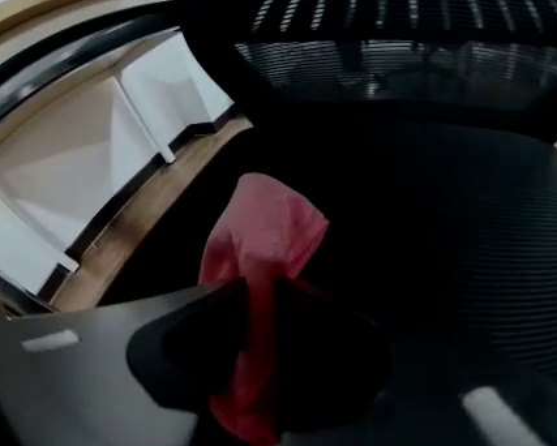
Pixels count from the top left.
(1) What depth does the camera see the spot at (x=222, y=240) at? Reply in plain English.
Solution: The spot at (x=222, y=240) lies at roughly 12.2 centimetres from the camera.
(2) Check the photo: how much farther is the spot at (x=159, y=197) than the spot at (x=312, y=89)? Reply in plain English.
Solution: The range offset of the spot at (x=159, y=197) beyond the spot at (x=312, y=89) is 80.7 centimetres.
(3) I'd like to know how much farther the spot at (x=93, y=171) is than the spot at (x=275, y=72) from where the camera is. Reply in plain English.
Solution: The depth of the spot at (x=93, y=171) exceeds that of the spot at (x=275, y=72) by 63.7 centimetres.
(4) How much distance separates the camera from the spot at (x=102, y=158)? Reply in plain English.
Solution: The photo places the spot at (x=102, y=158) at a depth of 84.4 centimetres.
